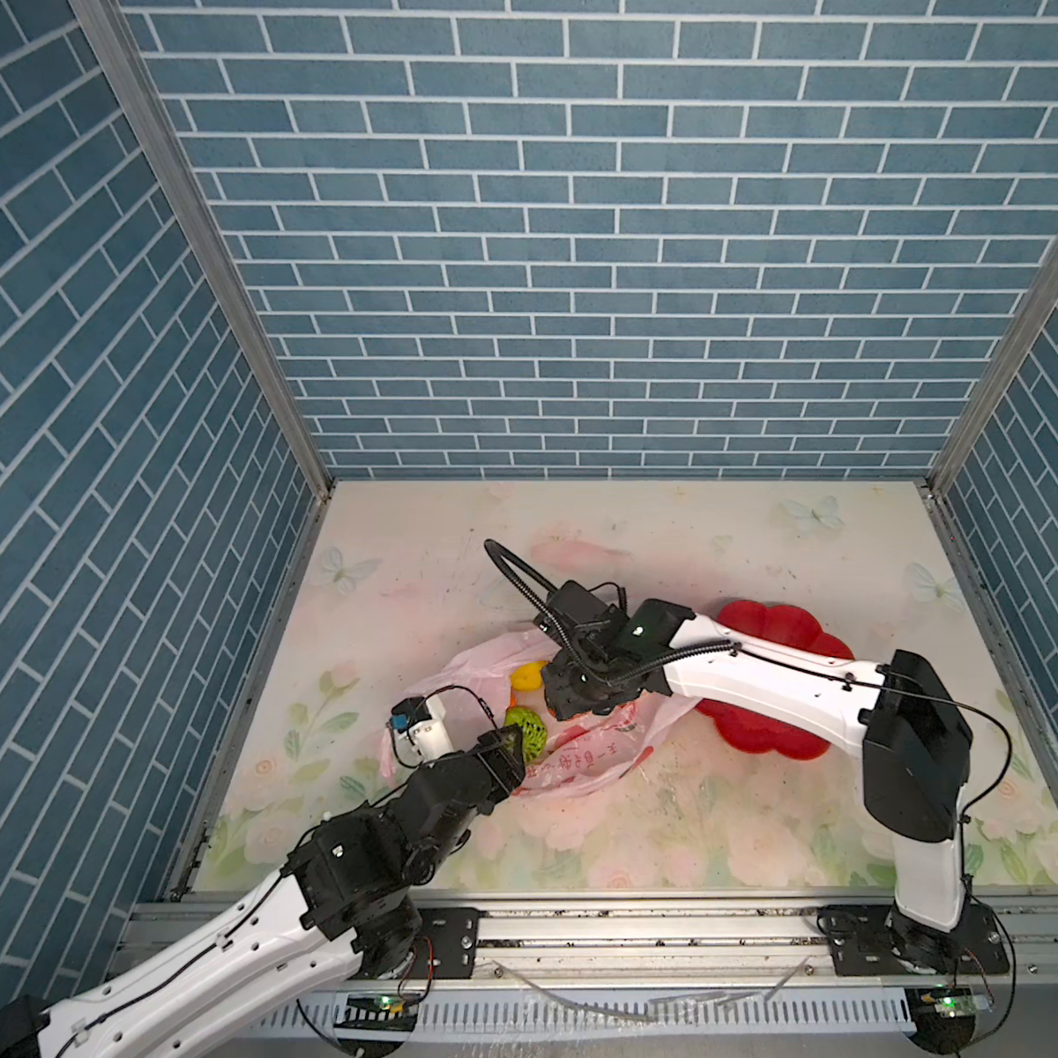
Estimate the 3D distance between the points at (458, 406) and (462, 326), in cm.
15.6
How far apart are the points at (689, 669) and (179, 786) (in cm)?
73.9
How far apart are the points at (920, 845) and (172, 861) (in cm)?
90.0
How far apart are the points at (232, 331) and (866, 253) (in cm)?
94.9
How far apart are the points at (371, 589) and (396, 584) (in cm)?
4.1
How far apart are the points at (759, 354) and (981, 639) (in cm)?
57.7
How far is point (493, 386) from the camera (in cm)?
111.1
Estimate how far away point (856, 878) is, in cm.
80.4
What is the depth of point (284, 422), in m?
1.137
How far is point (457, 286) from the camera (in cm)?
96.4
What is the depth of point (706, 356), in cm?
106.3
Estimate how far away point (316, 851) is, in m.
0.554
